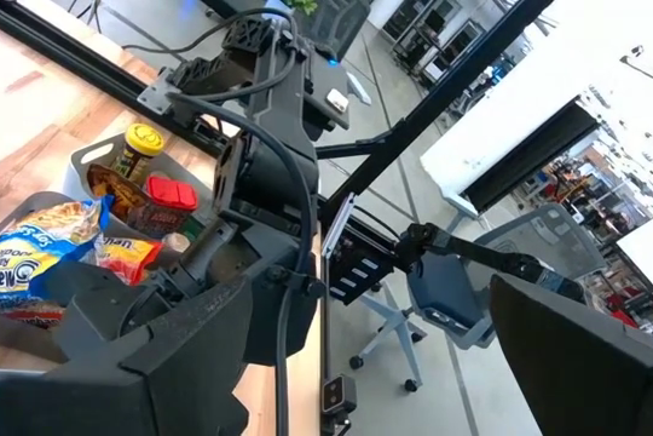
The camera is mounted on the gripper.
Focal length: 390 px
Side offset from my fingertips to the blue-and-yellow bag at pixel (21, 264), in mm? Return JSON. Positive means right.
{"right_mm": -275}
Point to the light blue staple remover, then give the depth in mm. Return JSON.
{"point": null, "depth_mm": null}
